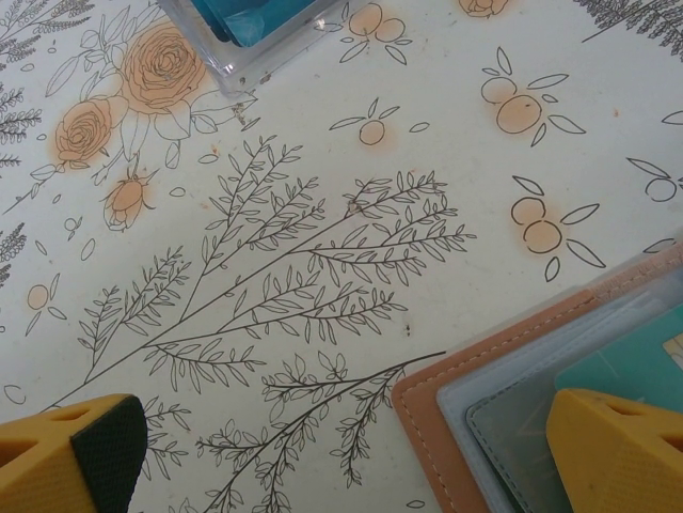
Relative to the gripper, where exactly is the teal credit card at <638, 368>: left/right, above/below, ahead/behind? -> About 65 mm to the right, 10 mm up and 4 mm forward.
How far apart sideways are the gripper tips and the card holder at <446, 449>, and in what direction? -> Close to 26 mm to the right.
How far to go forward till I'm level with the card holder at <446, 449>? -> 6 mm along the approach axis.
